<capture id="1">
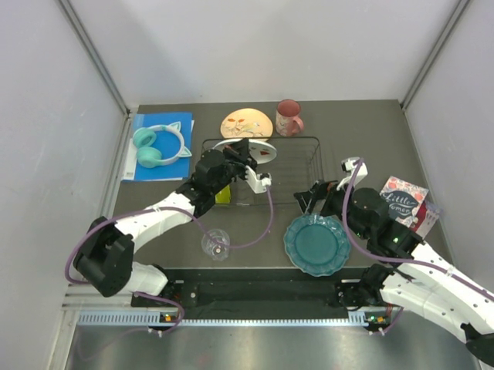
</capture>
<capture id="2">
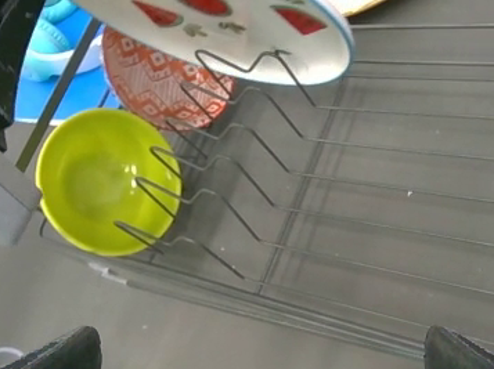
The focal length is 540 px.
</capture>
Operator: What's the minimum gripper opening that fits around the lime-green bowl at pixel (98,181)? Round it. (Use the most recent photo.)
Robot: 4 in
